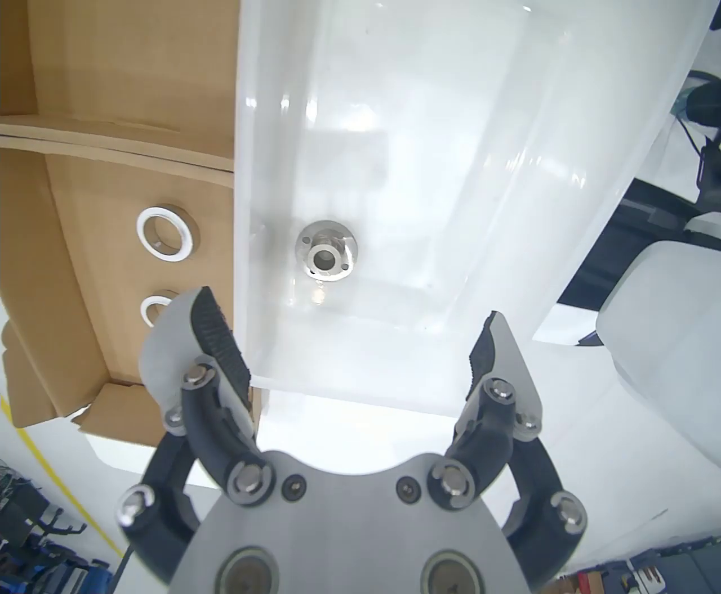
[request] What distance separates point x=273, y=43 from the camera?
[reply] 12.7 centimeters
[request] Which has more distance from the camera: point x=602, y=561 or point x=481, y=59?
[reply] point x=602, y=561
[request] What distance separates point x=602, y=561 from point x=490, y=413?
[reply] 534.2 centimeters
